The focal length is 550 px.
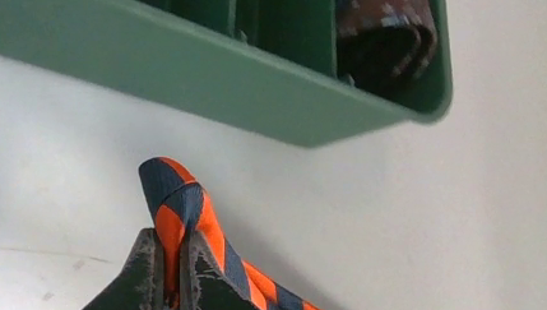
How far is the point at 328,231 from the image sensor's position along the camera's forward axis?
13.17 inches

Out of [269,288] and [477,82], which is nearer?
[269,288]

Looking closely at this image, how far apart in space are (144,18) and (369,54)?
0.153m

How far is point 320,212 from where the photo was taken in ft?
1.097

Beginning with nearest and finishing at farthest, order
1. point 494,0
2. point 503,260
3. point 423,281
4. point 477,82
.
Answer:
point 423,281, point 503,260, point 477,82, point 494,0

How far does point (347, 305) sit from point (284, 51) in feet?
0.494

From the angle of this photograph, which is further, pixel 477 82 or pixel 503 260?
pixel 477 82

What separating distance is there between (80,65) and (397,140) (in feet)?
0.769

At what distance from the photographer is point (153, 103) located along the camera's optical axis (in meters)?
0.282

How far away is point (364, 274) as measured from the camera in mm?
343

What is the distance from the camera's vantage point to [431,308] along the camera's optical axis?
37.3cm

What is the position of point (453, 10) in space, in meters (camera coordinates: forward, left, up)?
(0.490, -0.146, 0.120)

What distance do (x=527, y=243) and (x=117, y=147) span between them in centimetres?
34.5

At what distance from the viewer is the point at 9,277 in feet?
0.702

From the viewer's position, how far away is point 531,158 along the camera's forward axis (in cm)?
50.1

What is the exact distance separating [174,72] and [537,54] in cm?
43.5

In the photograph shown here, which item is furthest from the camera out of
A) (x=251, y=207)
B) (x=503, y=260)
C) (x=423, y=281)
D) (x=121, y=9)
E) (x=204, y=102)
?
(x=503, y=260)

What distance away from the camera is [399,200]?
15.04 inches

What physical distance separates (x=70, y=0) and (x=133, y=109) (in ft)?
0.305

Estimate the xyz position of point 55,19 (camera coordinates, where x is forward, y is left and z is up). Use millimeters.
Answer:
(200, 83, 52)

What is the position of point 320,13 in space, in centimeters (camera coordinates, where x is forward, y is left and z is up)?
(28.6, -2.2, 7.1)

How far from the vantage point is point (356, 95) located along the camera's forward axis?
0.251 m

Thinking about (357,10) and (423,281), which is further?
(423,281)
